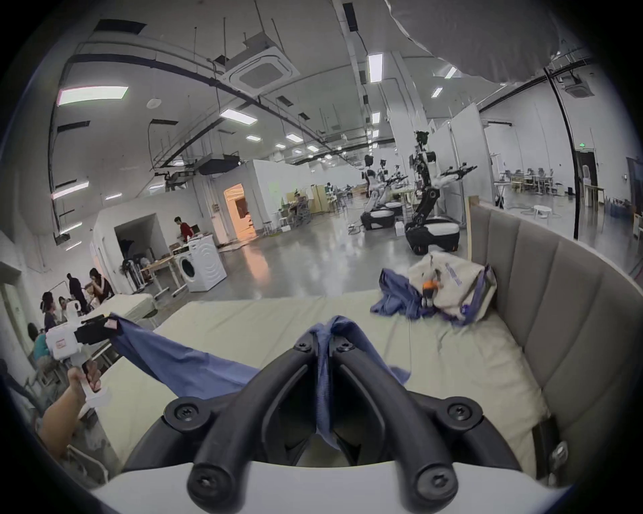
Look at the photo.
Seen from the camera, of the spot at pixel (351, 227) and the spot at pixel (202, 293) the further one is the spot at pixel (351, 227).
The scene depth at the spot at pixel (284, 260) is 3.4 m.
Looking through the camera, the spot at pixel (321, 281) is about 2.3 m away.
In camera coordinates, the spot at pixel (404, 341) has a depth of 0.5 m.
Between the spot at pixel (201, 243) and the spot at pixel (268, 340), the one lying at greater depth is the spot at pixel (201, 243).
